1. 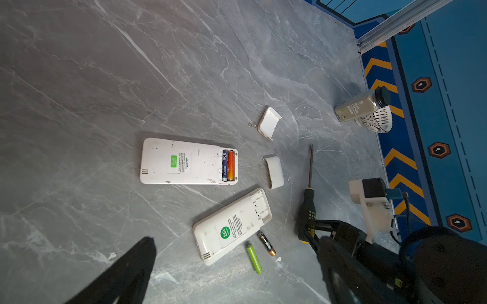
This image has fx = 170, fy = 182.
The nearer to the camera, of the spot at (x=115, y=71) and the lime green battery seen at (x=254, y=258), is the spot at (x=115, y=71).
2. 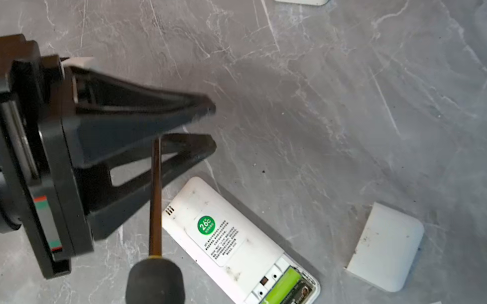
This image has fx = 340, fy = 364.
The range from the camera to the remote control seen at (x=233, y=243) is 27.4 cm.
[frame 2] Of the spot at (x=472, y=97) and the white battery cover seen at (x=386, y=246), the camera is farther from the spot at (x=472, y=97).
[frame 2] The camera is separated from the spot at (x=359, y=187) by 30.1 cm.
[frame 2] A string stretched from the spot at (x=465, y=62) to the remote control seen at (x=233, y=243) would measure 23.2 cm.
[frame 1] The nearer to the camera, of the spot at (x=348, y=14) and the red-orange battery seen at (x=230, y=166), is the red-orange battery seen at (x=230, y=166).
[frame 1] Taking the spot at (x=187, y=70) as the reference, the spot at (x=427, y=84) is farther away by 25.7 cm.
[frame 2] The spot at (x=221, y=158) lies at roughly 32.1 cm from the camera.
